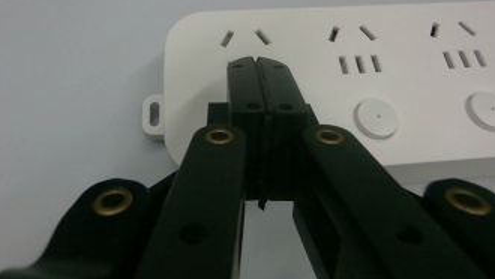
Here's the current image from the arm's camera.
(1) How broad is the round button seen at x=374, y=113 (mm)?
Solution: 15mm
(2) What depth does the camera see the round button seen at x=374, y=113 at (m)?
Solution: 0.11m
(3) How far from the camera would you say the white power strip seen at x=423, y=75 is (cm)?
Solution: 12cm
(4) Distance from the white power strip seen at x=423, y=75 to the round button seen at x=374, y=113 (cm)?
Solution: 3cm
